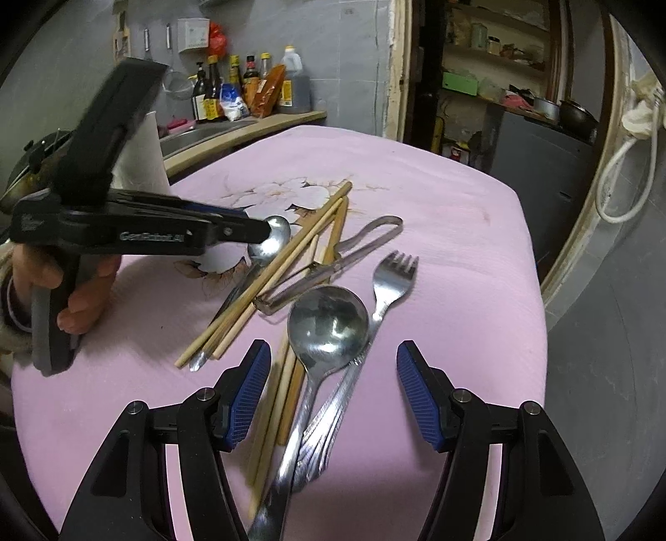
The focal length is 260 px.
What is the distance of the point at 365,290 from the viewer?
173 mm

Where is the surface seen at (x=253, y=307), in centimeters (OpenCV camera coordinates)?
(-5.0, 1.9, 16.2)

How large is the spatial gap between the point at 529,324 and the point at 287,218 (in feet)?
0.739

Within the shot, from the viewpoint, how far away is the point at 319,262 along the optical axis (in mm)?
195

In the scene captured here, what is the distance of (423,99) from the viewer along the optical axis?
3.647 feet

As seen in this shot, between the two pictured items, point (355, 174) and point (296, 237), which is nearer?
point (296, 237)

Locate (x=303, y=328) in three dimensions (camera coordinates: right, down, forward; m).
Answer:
(-0.014, 0.026, 0.131)

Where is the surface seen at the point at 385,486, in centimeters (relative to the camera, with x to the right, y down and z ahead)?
(2.5, 9.5, 8.6)

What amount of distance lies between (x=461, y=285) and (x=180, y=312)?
0.663ft

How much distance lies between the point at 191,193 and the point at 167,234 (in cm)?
23.4

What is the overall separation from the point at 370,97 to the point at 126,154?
73.8 cm

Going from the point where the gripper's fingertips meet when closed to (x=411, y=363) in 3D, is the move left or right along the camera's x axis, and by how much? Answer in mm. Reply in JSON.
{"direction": "right", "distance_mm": 31}

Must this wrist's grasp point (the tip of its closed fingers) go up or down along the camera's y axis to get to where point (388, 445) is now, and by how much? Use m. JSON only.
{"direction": "down", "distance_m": 0.043}

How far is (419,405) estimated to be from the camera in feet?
0.262

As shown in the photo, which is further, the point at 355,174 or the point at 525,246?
the point at 355,174

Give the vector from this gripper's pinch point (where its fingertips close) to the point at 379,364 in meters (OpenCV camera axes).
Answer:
(0.026, 0.011, 0.004)

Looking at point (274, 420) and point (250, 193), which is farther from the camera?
point (250, 193)

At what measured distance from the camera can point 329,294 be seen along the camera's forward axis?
136 mm

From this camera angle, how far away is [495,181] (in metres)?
0.343

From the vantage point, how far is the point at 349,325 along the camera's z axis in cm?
12.9

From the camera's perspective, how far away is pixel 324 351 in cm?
12.6

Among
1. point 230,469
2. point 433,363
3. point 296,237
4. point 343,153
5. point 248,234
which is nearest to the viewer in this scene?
point 230,469

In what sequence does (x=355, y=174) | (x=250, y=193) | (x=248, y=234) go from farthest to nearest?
1. (x=355, y=174)
2. (x=250, y=193)
3. (x=248, y=234)

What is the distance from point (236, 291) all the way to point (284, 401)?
3.42 inches

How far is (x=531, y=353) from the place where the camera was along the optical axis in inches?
4.93

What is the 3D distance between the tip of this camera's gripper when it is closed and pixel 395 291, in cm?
5.6

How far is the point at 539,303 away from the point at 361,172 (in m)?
0.257
